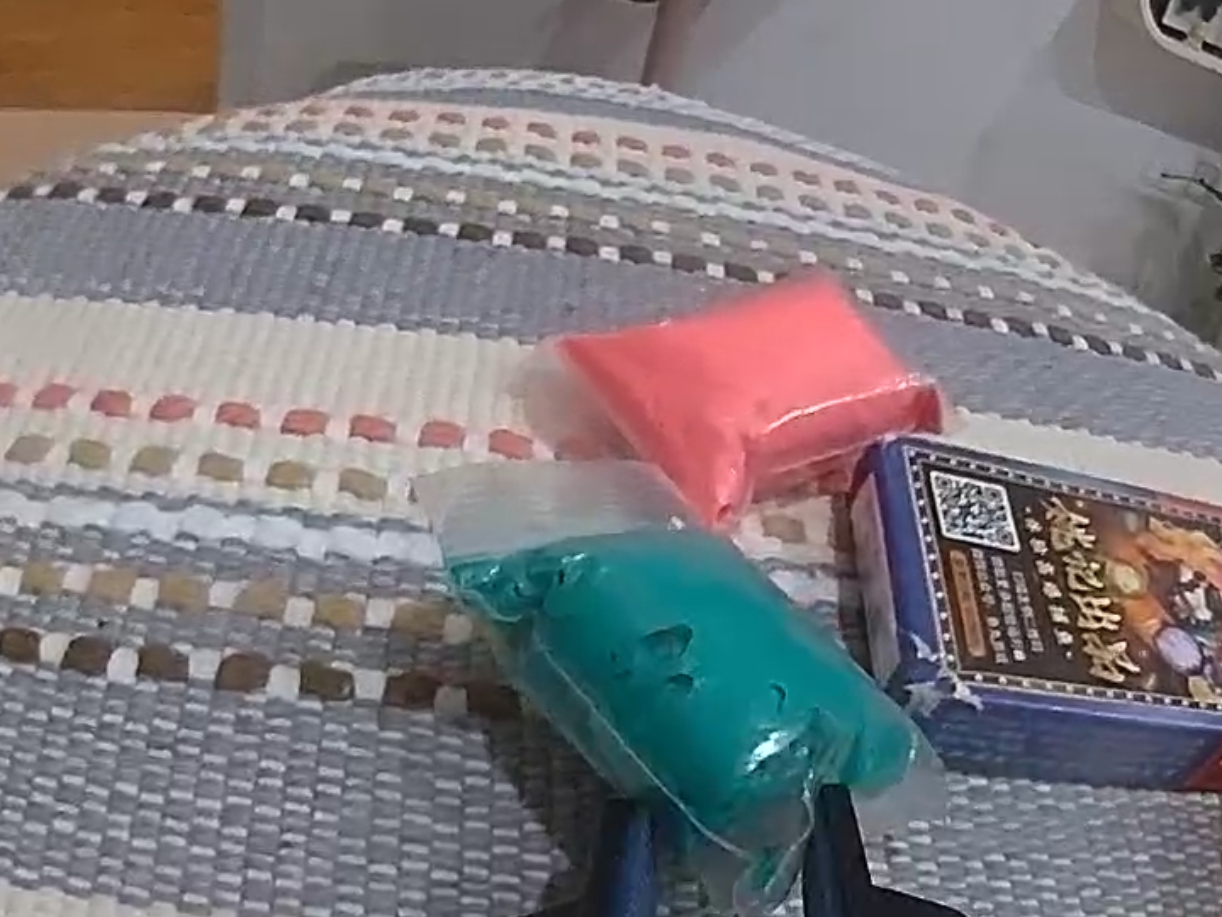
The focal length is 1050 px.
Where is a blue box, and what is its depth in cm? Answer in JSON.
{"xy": [1058, 622], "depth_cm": 17.1}
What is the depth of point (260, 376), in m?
0.183
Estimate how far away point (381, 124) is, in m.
0.257
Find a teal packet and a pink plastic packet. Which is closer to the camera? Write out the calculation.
Teal packet: at (662, 652), depth ≈ 12.1 cm
Pink plastic packet: at (766, 393), depth ≈ 18.4 cm
Compare the depths: 12.1 < 18.4
Answer: teal packet
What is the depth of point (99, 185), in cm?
20.8
